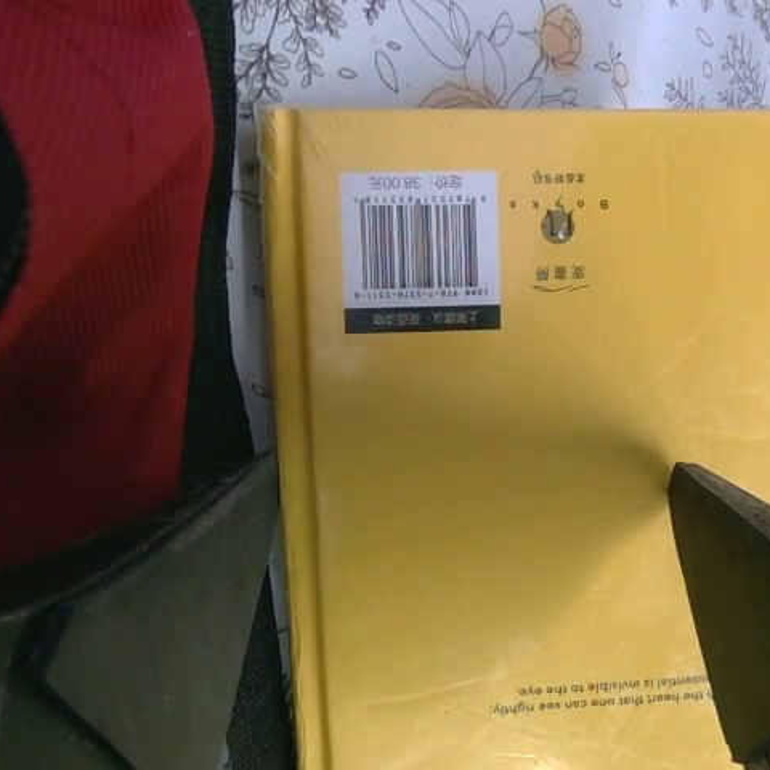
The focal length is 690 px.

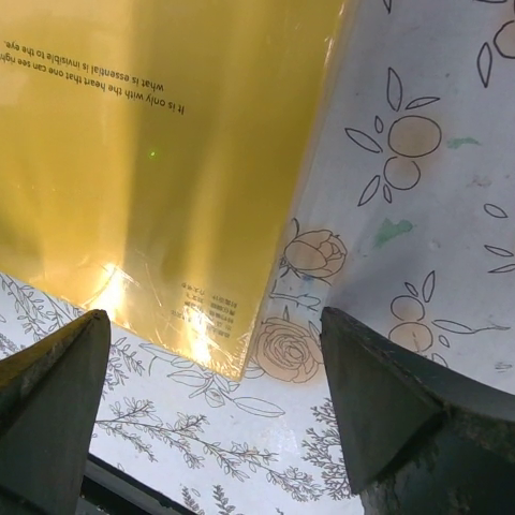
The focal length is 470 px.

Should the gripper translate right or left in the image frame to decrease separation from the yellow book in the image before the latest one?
right
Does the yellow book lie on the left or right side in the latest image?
left
